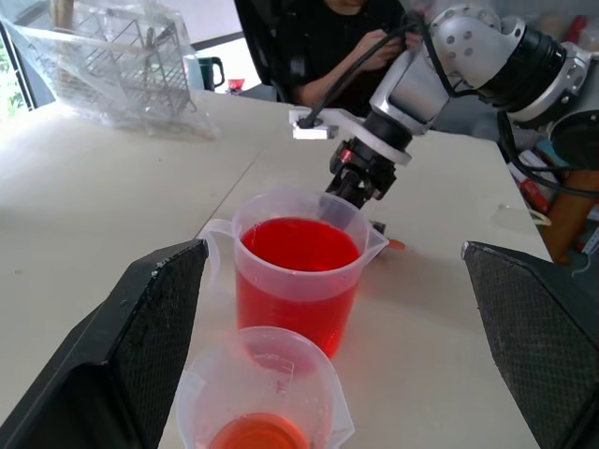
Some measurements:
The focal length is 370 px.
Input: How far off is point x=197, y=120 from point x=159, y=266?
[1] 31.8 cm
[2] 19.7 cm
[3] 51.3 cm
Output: [3] 51.3 cm
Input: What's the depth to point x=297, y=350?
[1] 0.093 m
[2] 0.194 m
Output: [2] 0.194 m
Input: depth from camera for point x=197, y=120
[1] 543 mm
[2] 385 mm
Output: [1] 543 mm
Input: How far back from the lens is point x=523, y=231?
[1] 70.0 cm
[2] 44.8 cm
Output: [2] 44.8 cm
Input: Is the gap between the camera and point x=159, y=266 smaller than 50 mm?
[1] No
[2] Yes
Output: [1] No
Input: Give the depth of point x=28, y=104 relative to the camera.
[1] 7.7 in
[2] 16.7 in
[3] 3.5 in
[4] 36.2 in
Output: [4] 36.2 in
